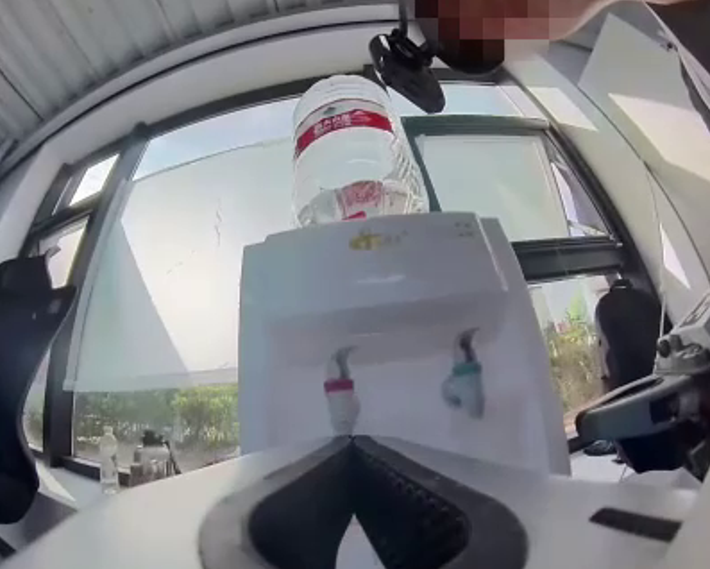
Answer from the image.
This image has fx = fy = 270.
- depth at the surface at 548,222: 999 millimetres
- camera depth of the surface at 185,88: 1438 millimetres
- the surface at 555,330 distance from viewpoint: 940 millimetres
- Distance (the surface at 145,437, the surface at 478,271): 970 millimetres
- distance from camera to the surface at 145,437: 620 millimetres
- depth reading for the surface at 204,95: 1526 millimetres
